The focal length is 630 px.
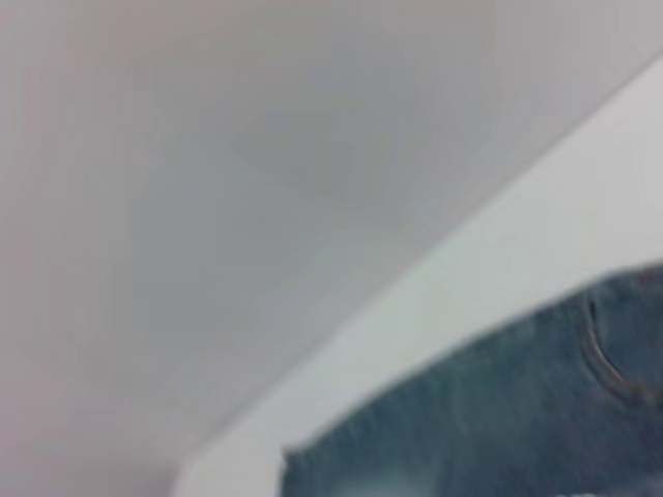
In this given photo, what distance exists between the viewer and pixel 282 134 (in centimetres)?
44.4

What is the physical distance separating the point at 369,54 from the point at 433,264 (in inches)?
8.48

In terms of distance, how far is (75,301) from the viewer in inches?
24.25

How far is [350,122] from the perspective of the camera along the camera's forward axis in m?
0.438

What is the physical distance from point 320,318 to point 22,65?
1.163 feet

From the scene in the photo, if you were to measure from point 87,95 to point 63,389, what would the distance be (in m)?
0.463

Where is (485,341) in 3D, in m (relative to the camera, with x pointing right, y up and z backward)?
(0.099, -0.062, -0.425)

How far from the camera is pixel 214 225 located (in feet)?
1.723

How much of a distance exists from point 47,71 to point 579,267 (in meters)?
0.357

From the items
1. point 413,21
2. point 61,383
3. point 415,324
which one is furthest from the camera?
point 61,383

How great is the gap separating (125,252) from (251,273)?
111mm

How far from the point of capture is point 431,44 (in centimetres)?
38.9

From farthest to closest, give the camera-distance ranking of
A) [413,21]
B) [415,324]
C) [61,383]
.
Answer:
[61,383], [415,324], [413,21]

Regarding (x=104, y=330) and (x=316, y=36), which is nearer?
(x=316, y=36)

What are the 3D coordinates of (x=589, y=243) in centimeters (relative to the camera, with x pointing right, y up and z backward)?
(15.5, 0.4, -39.0)

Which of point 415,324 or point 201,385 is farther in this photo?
point 201,385

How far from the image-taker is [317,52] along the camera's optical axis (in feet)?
1.285

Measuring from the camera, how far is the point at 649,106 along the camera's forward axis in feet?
1.307

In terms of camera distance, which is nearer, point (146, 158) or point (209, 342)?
point (146, 158)

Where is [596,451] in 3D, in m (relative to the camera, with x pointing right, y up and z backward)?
(0.127, -0.100, -0.313)

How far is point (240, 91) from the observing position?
0.415 meters

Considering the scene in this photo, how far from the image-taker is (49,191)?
489 millimetres

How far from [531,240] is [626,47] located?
0.136 metres
